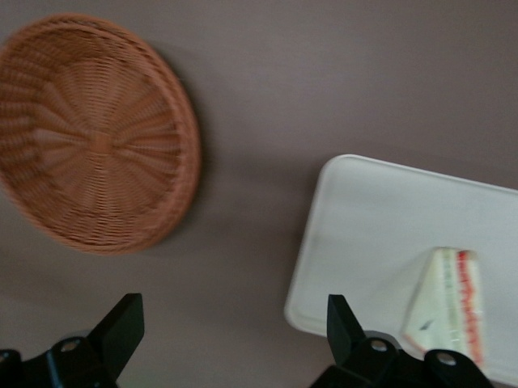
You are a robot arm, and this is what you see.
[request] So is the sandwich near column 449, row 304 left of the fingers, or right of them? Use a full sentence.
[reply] The side of the gripper that the sandwich near column 449, row 304 is on is the right.
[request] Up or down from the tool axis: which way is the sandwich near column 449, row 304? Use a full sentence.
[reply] For pointing at the sandwich near column 449, row 304, the required vertical shift in the tool frame is down.
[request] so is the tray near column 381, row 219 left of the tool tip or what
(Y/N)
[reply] N
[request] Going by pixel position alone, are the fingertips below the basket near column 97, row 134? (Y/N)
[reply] Y.
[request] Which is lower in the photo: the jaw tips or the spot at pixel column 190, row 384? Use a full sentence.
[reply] The spot at pixel column 190, row 384 is lower in the photo.
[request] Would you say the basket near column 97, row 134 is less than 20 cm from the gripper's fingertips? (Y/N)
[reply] N
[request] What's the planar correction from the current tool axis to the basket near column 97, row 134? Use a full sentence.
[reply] In the gripper's frame, pointing the fingers straight at the basket near column 97, row 134 calls for a shift of 0.207 m left and 0.094 m up.
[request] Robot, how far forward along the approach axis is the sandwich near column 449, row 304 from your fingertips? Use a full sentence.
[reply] Projected onto the approach axis, the distance from the fingertips to the sandwich near column 449, row 304 comes to 0.199 m.
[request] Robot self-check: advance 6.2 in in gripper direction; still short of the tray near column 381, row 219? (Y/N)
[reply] Y
